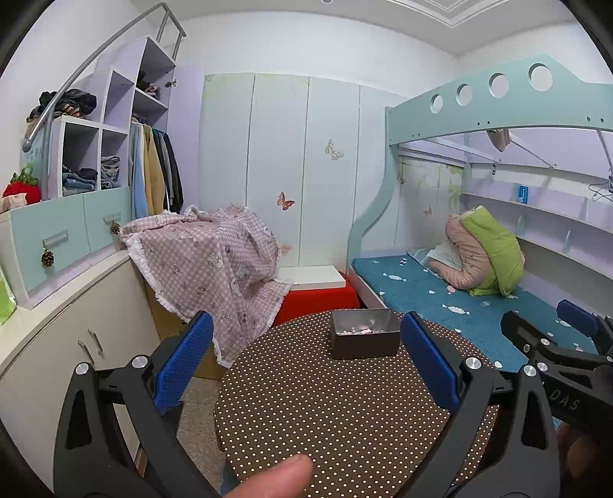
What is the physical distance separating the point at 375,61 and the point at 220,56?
1222 mm

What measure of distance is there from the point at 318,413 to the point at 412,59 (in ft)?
7.938

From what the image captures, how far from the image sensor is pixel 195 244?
0.877m

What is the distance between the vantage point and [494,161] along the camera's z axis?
1390 millimetres

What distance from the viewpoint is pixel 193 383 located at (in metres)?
1.043

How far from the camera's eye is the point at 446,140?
1274 mm

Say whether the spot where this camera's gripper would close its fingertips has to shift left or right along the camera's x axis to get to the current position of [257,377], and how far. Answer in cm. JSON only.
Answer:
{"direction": "left", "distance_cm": 9.2}

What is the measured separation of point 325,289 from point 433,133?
1185mm

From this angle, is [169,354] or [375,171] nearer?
[169,354]

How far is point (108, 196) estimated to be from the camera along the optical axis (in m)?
0.737

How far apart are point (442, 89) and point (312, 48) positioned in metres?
1.055

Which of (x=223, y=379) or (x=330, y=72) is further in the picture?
(x=330, y=72)

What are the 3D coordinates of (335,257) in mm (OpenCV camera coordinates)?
(220, 84, 1830)

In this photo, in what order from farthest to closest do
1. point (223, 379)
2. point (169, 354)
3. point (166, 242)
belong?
point (166, 242)
point (223, 379)
point (169, 354)

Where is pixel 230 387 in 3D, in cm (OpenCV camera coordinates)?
(-13.7, 25.2, 35.0)

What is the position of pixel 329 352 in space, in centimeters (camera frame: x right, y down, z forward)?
(4.8, 22.6, 46.6)

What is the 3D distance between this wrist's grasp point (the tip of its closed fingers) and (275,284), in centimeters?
137.0

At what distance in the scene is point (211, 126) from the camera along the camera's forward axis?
1397 millimetres

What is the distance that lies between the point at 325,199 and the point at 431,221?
99.0 centimetres

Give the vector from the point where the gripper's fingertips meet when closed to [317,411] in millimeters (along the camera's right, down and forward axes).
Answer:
(17, 233, 182)

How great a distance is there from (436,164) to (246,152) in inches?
61.26

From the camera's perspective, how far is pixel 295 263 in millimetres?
1790

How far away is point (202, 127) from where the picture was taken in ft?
4.535

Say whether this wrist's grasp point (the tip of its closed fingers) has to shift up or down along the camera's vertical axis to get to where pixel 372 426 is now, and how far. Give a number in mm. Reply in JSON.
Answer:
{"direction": "down", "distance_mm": 246}

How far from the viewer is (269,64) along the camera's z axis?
132.9 cm

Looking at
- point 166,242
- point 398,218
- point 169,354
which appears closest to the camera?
point 169,354

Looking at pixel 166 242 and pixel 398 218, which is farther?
pixel 398 218
